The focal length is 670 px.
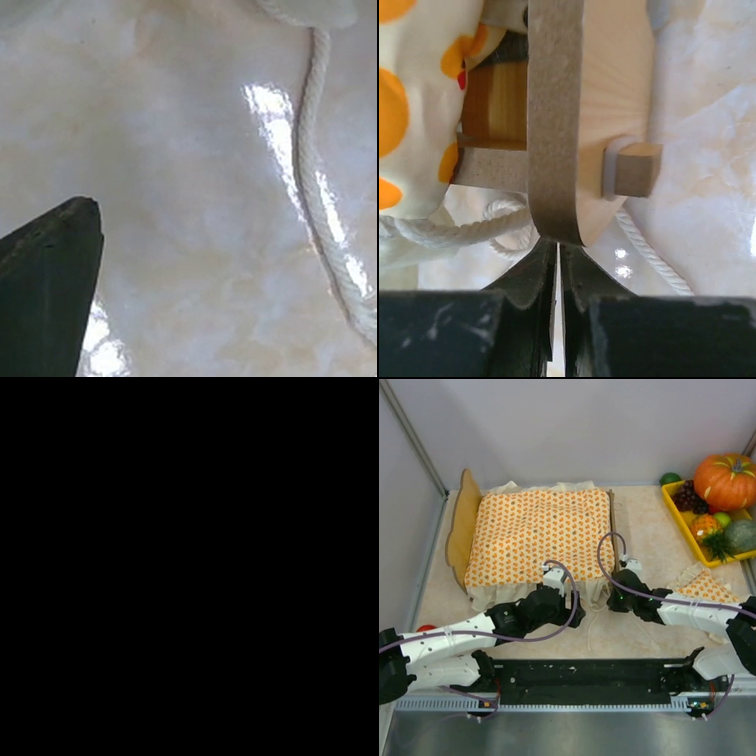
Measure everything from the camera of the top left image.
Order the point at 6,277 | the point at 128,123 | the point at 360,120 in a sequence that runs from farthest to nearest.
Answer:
the point at 360,120
the point at 128,123
the point at 6,277

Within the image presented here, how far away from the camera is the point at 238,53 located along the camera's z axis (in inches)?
9.88

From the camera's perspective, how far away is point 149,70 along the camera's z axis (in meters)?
0.244

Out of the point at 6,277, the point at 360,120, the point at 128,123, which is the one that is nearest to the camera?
the point at 6,277

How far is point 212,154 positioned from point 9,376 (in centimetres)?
15.7

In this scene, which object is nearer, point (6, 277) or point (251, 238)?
point (6, 277)

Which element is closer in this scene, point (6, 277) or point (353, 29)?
point (6, 277)

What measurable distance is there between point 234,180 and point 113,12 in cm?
7.6

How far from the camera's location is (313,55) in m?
0.258

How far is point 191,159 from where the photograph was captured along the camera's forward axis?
0.250 m

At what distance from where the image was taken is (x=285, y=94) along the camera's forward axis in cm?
25.7

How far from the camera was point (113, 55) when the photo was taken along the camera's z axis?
0.789ft

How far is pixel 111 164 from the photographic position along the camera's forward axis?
244mm

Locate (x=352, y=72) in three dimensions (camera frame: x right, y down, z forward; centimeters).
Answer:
(6.6, -4.7, 26.2)

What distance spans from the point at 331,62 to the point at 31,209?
0.415ft

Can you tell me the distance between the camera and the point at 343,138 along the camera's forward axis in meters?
0.264

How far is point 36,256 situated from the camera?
0.373 feet

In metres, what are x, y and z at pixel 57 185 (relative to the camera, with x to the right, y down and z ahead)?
(-0.045, -0.002, 0.240)

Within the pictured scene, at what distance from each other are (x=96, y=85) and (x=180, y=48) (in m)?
0.034

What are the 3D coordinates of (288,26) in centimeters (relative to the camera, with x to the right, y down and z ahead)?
(3.9, -6.3, 25.5)

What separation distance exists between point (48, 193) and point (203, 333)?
0.078 m

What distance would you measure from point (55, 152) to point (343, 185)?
4.43 inches

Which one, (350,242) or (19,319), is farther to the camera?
(350,242)
